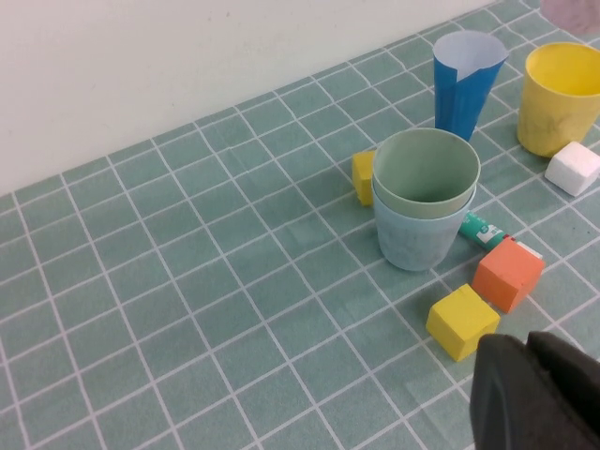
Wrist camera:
- With x set to the yellow cup at (x=559, y=112)'s center column, would img[:, x:] contain the green cup at (x=426, y=168)'s center?
(A) yes
(B) no
- B
- To widen the gap between the yellow cup at (x=559, y=112) and the green cup at (x=426, y=168) by nudging only the green cup at (x=426, y=168), which side of the green cup at (x=426, y=168) do you touch, left or right, in the camera's view?
(A) left
(B) right
- B
